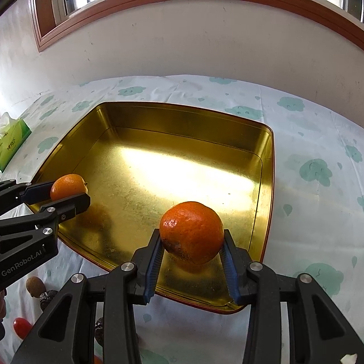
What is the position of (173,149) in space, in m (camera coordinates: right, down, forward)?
(-0.011, -0.041, 0.214)

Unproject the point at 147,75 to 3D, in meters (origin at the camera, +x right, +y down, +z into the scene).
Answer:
(-0.119, -0.358, 0.490)

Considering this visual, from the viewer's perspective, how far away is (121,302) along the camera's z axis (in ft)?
0.173

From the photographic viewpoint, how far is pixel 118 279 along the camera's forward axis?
6.6cm

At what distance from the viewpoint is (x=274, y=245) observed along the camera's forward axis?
0.137 meters

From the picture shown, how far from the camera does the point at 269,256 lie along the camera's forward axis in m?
0.132

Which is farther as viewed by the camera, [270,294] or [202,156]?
[202,156]

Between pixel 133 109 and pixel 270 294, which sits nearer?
pixel 270 294

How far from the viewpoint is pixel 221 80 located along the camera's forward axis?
321 mm

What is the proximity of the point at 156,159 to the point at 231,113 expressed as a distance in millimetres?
150

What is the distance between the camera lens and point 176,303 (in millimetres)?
117

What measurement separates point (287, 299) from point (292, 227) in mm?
110

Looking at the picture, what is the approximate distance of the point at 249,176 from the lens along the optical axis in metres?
0.183

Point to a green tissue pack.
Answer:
[8,144]

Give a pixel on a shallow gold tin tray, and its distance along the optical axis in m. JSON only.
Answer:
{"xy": [180, 118], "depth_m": 0.192}

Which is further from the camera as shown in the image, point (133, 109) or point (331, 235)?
point (133, 109)

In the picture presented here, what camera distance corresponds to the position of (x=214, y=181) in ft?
0.601

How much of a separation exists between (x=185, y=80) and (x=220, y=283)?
36.9 cm

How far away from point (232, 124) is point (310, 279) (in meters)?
0.162
